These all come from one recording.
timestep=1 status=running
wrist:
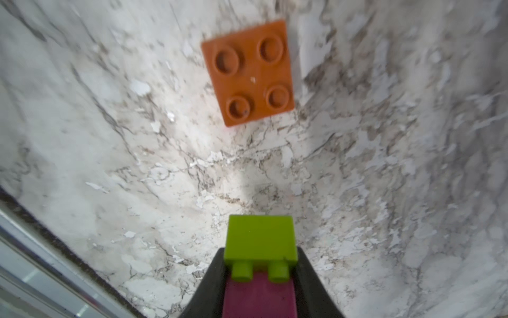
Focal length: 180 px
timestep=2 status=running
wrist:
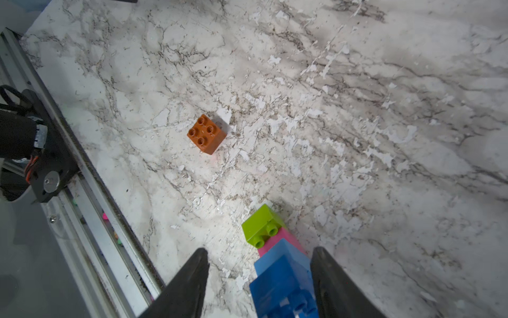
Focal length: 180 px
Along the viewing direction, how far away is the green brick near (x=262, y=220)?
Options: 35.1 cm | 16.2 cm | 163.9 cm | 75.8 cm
16.2 cm
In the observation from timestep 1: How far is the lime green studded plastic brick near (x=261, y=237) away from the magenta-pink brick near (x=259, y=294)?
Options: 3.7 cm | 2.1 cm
2.1 cm
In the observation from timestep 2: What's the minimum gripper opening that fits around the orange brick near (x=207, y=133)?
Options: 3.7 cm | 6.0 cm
3.7 cm
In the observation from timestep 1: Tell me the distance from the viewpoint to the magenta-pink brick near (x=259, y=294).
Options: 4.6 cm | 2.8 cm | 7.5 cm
7.5 cm
